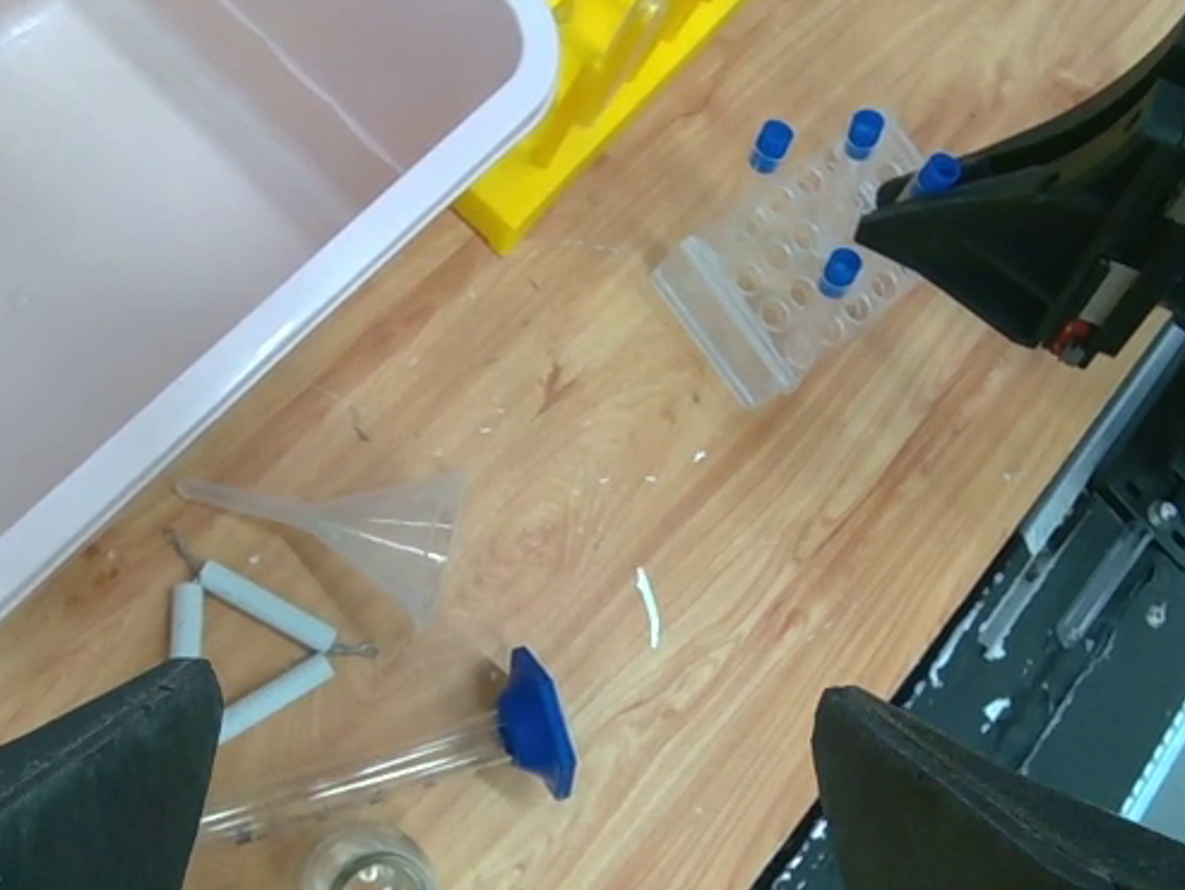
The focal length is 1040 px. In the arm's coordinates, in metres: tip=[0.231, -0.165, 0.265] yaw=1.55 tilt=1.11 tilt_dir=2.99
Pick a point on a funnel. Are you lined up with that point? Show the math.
Funnel: at (388, 527)
Going straight down, the gripper lands at: (341, 751)
Gap right in the image ≈ 0.013 m
Gap up in the image ≈ 0.087 m
Image right, in the arm's axes = (cos(yaw), sin(yaw)) = (cos(1.55), sin(1.55)) = (0.021, 1.000)
Image up, in the arm's axes = (-sin(yaw), cos(yaw)) = (-1.000, 0.021)
Move = gap right × image right + gap up × image up = 0.013 × (0.021, 1.000) + 0.087 × (-1.000, 0.021) = (-0.087, 0.015) m
Target = tip + move = (0.231, -0.165) + (-0.087, 0.015) = (0.144, -0.150) m
Distance to move = √((-0.087)² + 0.015²) = 0.088 m
Lined up (within 0.02 m)? 0.088 ≥ 0.02, so no
